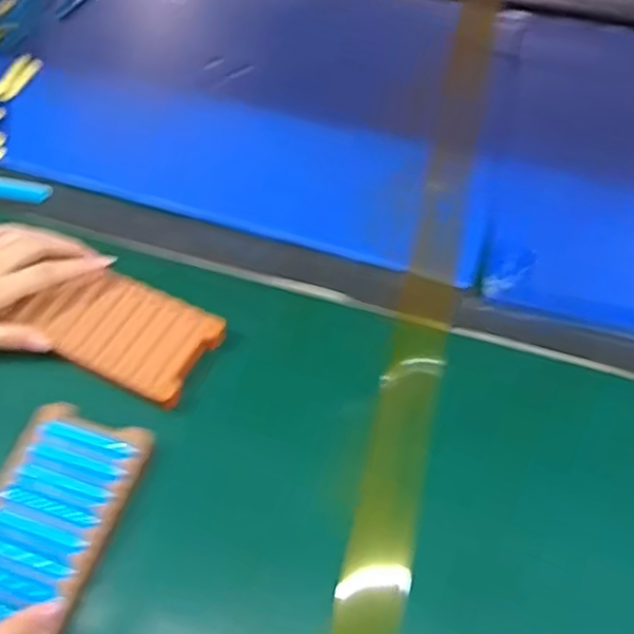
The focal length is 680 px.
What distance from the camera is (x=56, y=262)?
19.08 inches

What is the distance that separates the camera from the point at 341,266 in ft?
1.82

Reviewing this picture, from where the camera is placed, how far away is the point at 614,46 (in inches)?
28.76

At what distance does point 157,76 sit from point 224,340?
14.63 inches

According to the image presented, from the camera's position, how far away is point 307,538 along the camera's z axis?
0.40m

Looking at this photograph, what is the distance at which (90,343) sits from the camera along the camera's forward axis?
0.47 meters

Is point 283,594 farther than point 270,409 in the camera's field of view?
No

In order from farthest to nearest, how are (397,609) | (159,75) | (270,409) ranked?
(159,75) > (270,409) > (397,609)

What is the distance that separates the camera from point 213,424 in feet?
1.44

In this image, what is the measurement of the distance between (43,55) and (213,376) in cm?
45.2

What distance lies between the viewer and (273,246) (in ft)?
1.85

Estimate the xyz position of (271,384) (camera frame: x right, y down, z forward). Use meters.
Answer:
(-0.031, 0.046, 0.456)

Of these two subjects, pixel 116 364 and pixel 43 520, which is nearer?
pixel 43 520

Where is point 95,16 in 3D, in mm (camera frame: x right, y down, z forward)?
(-245, -329, 757)

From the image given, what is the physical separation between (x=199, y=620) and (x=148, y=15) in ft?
2.11

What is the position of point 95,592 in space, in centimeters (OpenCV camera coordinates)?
(-13.1, 16.3, 38.2)

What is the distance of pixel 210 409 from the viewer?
1.459 feet

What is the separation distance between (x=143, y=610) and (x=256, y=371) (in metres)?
0.17

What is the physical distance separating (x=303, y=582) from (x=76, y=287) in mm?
268

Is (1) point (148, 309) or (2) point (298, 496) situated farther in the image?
(1) point (148, 309)

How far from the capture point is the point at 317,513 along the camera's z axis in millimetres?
408

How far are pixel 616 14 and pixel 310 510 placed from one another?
62.6cm

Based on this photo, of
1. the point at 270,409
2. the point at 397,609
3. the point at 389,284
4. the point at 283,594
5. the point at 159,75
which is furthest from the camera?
the point at 159,75
